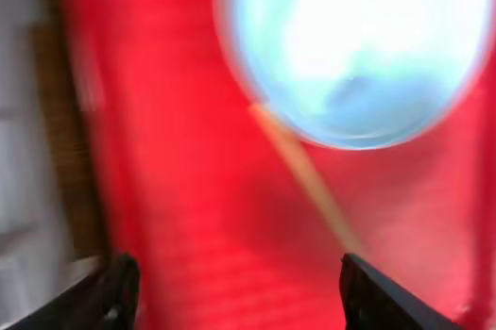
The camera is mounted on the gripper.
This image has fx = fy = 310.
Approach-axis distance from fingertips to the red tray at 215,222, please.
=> Roughly 10.2 cm
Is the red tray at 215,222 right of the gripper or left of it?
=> Left
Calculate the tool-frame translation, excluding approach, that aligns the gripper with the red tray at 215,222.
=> 1.7 cm to the left and 6.0 cm down
